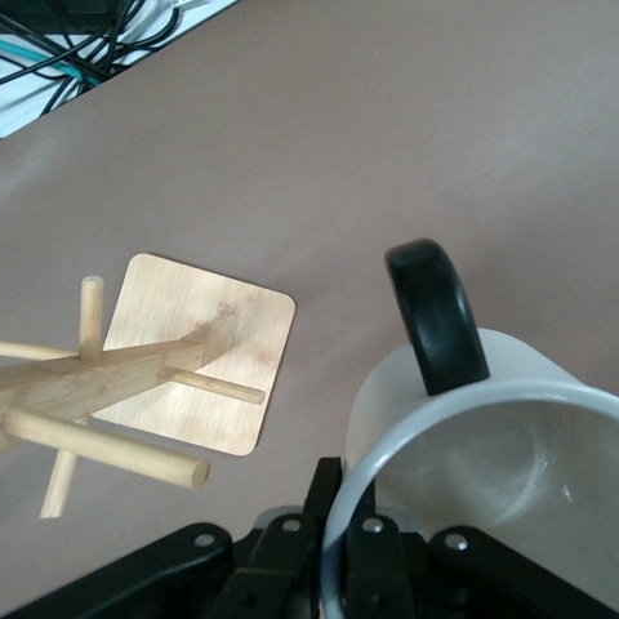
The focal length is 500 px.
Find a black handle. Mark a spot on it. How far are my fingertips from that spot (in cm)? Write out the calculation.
Where the fingertips would meet: at (344, 503), depth ≈ 16.4 cm
Black handle: at (436, 316), depth ≈ 11.9 cm
Ahead = object depth - fingertip depth = 11.9 - 16.4 = -4.5 cm
Right of the fingertips ≈ 2.5 cm
Down from the fingertips ≈ -6.2 cm
Distance = sqrt(ahead^2 + right^2 + down^2) = sqrt((-4.5)^2 + 2.5^2 + (-6.2)^2) = 8.1 cm
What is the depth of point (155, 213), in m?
0.481
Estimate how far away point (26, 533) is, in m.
0.468
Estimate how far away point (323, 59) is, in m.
0.497
